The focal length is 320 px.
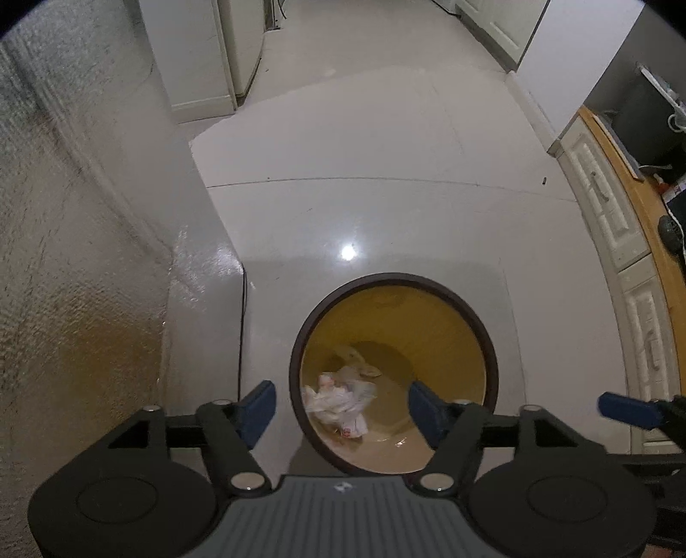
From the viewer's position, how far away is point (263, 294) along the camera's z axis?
631 millimetres

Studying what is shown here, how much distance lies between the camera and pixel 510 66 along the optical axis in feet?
3.104

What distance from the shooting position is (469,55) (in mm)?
1032

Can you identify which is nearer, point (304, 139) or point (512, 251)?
point (512, 251)

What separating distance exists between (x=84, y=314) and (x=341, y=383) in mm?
453

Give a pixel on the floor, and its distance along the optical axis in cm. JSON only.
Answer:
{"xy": [386, 172], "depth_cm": 74.5}

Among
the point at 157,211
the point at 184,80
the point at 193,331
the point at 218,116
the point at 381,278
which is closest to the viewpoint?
the point at 157,211

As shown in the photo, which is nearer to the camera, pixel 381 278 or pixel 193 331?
pixel 193 331

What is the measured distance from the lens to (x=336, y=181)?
0.726 metres

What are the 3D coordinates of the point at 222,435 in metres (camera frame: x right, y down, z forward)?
(-0.034, 0.035, 0.081)

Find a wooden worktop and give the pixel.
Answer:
(647,201)

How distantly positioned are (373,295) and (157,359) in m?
0.264

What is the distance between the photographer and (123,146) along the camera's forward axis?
0.164m

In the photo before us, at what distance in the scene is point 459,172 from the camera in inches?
30.19

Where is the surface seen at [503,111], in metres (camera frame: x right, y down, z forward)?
(0.590, -0.742, 0.895)

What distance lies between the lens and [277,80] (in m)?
0.855

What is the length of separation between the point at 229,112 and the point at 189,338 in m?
0.811

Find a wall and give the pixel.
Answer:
(64,258)

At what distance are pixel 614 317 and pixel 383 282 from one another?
790mm

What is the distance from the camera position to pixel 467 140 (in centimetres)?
81.4
